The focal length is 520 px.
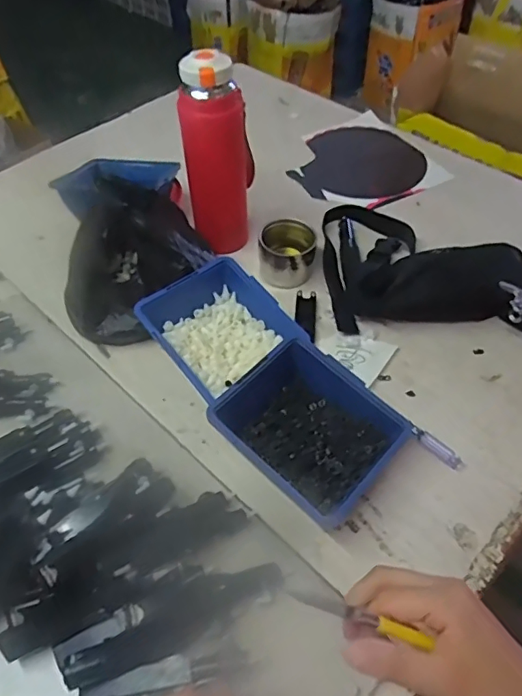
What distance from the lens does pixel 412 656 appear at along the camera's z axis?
286mm

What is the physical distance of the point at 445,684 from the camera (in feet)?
0.916

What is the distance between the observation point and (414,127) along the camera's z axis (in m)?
0.818

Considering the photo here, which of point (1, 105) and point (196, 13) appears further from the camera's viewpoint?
point (196, 13)

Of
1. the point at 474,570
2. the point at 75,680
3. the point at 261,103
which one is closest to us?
the point at 75,680

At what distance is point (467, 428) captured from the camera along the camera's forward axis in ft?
1.586

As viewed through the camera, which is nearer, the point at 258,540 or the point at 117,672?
the point at 117,672

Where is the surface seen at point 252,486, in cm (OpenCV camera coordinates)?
(-0.7, 12.3, 45.7)

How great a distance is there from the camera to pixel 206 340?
53.2 cm

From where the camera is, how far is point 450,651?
28.3cm

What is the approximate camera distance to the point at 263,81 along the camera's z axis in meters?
0.843

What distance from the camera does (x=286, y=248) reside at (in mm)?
600

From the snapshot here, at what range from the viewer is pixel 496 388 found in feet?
1.673

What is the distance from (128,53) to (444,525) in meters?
2.492

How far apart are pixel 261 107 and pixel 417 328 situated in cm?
46.2

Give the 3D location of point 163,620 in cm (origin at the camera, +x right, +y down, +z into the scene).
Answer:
(-7.2, 20.1, 38.1)

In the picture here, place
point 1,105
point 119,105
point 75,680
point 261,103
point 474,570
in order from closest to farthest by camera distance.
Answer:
point 75,680
point 474,570
point 261,103
point 1,105
point 119,105

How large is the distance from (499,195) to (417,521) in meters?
0.473

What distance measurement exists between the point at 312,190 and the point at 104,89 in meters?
1.943

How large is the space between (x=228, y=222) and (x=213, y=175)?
0.057 metres

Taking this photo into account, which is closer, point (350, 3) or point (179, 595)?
point (179, 595)

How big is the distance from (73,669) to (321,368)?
0.301 meters

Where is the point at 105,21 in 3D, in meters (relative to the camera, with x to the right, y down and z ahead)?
(-0.661, -1.383, 2.184)
